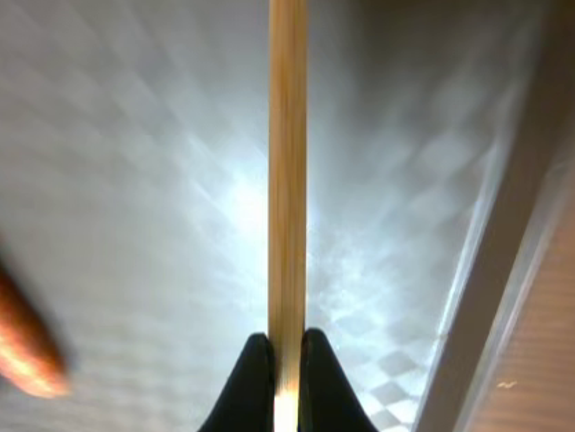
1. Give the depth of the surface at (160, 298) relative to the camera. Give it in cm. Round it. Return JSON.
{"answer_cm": 18}
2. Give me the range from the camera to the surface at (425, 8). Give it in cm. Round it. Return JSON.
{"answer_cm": 11}
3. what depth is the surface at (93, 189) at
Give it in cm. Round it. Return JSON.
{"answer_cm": 15}
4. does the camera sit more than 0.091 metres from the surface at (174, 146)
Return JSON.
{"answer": true}
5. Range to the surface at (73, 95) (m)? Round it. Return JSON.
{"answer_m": 0.14}
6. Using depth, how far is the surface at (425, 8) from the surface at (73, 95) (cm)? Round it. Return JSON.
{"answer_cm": 11}
